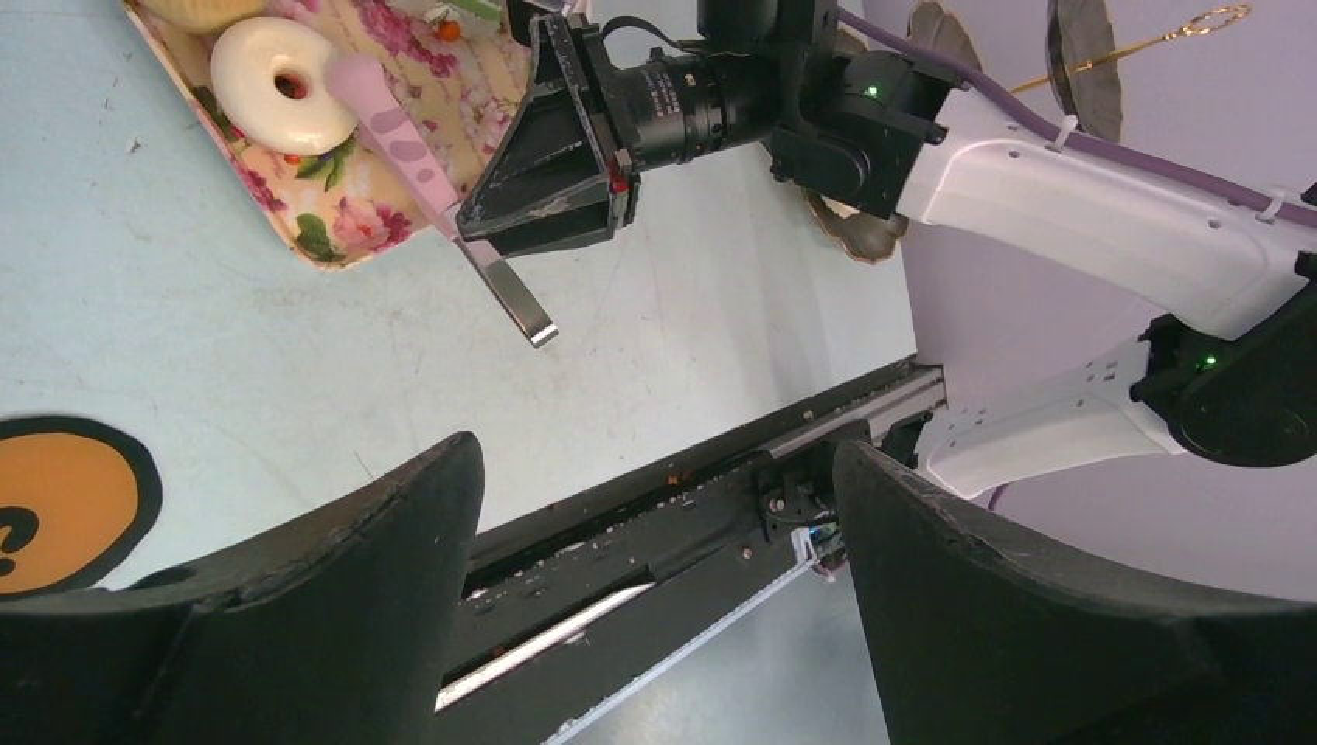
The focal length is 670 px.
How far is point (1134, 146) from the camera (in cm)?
68.8
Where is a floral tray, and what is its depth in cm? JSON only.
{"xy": [336, 202], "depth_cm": 38.1}
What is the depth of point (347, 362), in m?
0.383
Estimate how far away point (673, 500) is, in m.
0.548
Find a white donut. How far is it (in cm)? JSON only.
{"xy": [267, 47], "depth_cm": 33.0}
